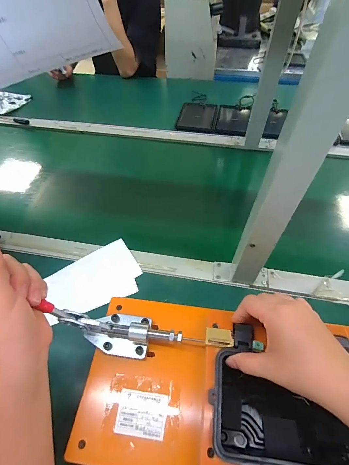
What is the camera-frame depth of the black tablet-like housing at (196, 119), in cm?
82.3
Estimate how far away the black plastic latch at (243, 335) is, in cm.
30.1
